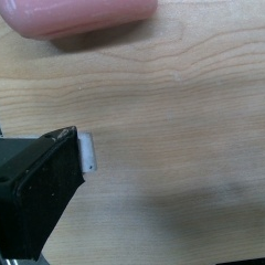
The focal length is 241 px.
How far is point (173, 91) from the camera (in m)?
0.112
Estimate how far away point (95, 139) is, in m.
0.118
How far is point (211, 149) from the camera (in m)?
0.120
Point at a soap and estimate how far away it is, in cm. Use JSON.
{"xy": [75, 17], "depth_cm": 7.8}
